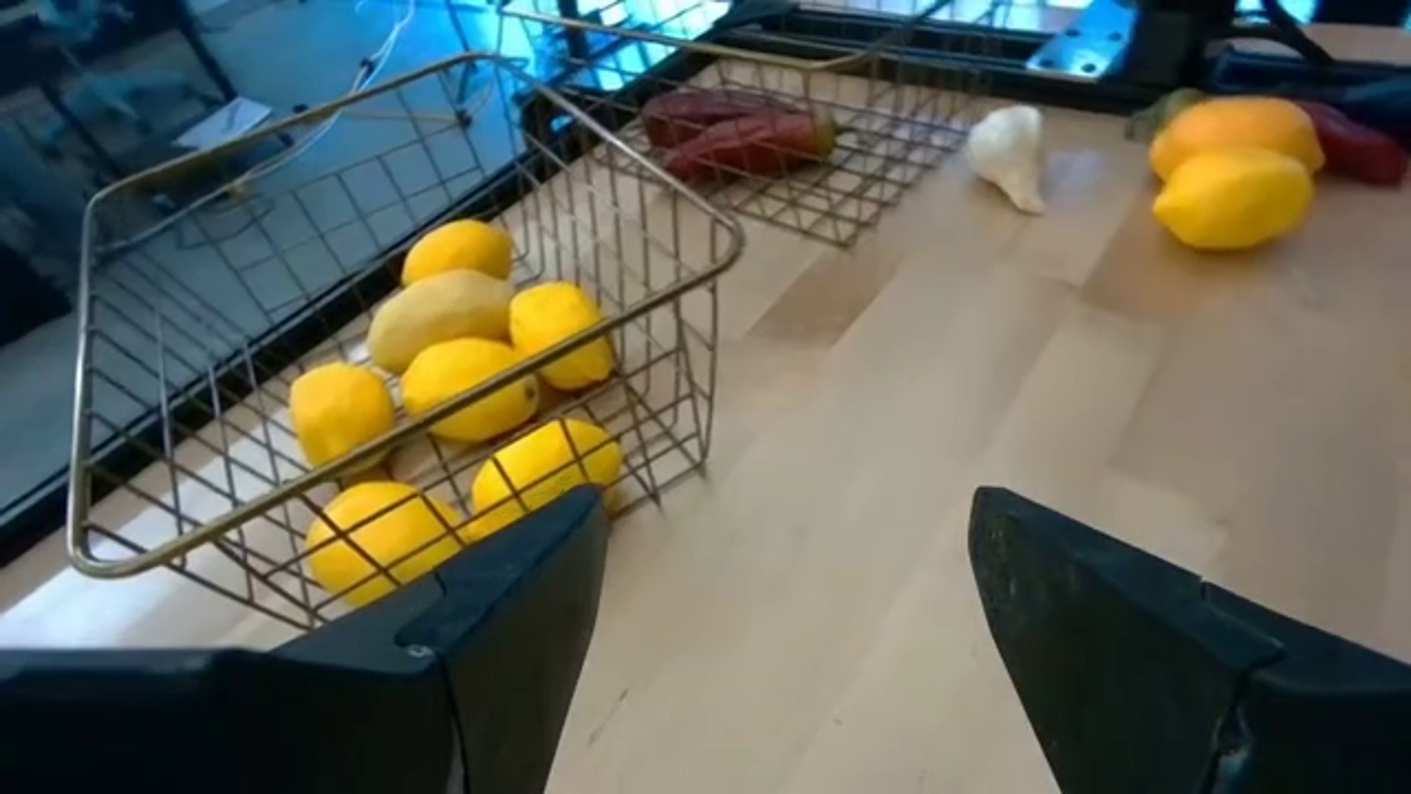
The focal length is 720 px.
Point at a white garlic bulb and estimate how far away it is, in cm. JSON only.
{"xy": [1006, 135], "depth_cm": 43.0}
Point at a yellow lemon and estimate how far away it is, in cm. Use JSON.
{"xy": [1237, 197], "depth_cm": 35.4}
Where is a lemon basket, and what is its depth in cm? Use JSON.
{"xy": [325, 431], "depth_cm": 33.3}
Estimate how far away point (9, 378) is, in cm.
194.0
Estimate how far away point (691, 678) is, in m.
0.27
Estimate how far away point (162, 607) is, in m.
0.33
